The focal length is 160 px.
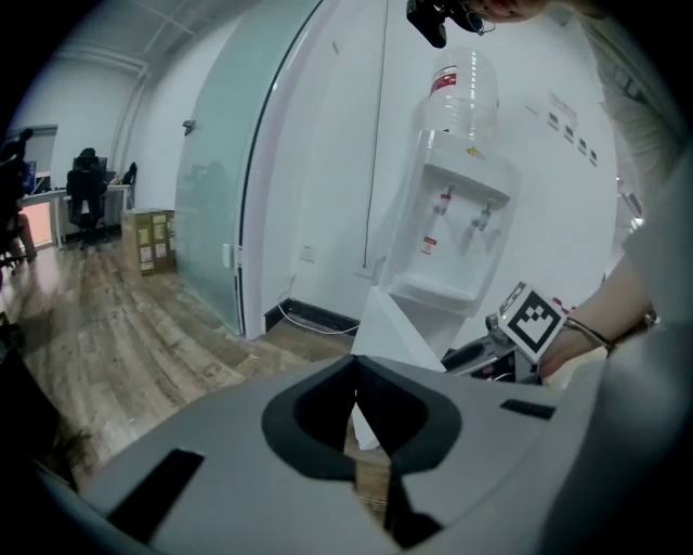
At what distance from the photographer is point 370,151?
56.7 cm

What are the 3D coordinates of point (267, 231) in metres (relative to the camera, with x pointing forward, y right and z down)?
(0.568, -0.304, -0.172)

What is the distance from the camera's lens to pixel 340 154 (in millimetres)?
595

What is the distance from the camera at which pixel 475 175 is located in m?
0.298

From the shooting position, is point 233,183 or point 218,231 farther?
point 218,231

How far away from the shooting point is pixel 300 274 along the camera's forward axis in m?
0.811

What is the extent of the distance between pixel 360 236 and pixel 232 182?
52.6cm

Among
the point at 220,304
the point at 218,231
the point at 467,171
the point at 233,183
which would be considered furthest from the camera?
the point at 220,304

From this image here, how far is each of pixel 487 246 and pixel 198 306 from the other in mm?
1271

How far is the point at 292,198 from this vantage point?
0.633 meters

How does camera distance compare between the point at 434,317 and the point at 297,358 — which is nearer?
the point at 434,317

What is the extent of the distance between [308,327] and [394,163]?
0.857 m

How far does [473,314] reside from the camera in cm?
39.9

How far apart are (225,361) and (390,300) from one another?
0.645m

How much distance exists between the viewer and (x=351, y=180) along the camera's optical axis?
62.0cm

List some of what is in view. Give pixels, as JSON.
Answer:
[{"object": "water dispenser", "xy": [450, 233]}, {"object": "clear bottle", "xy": [465, 98]}, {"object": "frosted glass panel", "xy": [217, 184]}]

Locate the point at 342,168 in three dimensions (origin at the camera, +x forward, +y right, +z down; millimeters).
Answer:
(612, -24, -456)

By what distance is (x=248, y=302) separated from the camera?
586mm
